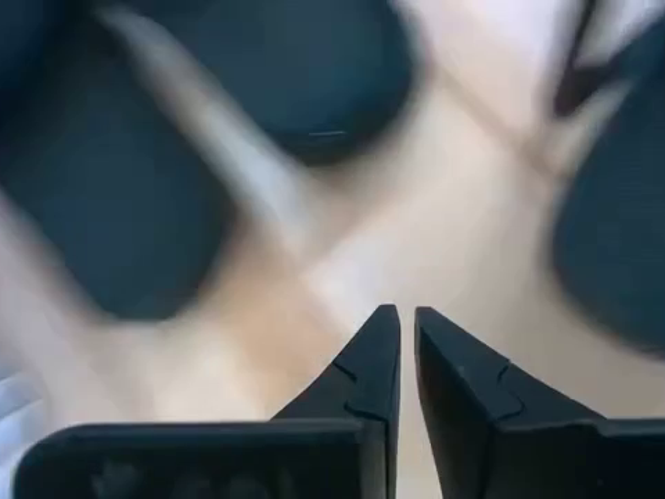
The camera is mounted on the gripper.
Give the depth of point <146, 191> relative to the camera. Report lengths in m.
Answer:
0.196 metres.
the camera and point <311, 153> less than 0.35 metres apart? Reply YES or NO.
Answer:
YES.
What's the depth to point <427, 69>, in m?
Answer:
0.191 metres.
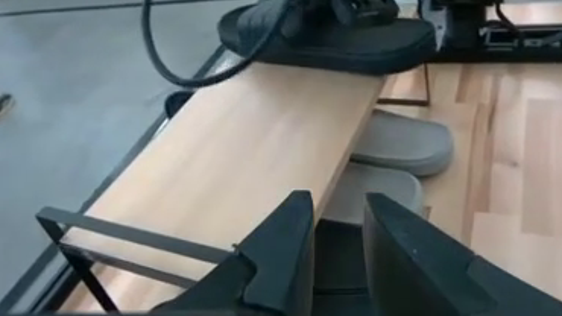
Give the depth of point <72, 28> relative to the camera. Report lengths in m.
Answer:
3.880 metres.
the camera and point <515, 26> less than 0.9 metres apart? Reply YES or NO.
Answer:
YES.
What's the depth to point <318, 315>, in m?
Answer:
0.437 metres.
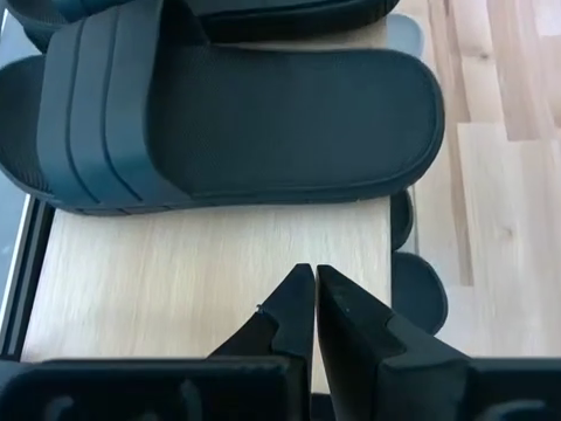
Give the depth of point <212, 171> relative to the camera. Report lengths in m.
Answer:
0.198 metres.
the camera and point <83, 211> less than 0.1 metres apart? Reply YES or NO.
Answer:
NO.
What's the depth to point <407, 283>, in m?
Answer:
0.308 metres.
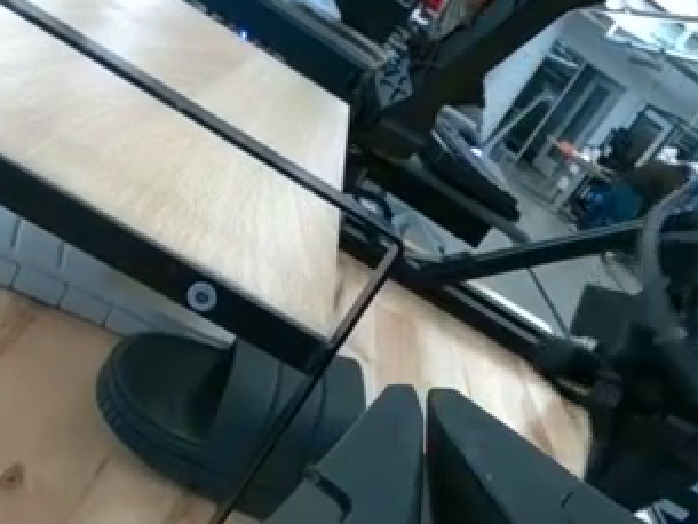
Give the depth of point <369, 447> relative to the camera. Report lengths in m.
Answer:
0.082 metres.
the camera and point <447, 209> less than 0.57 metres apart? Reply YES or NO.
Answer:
NO.
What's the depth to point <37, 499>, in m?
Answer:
0.244 metres.
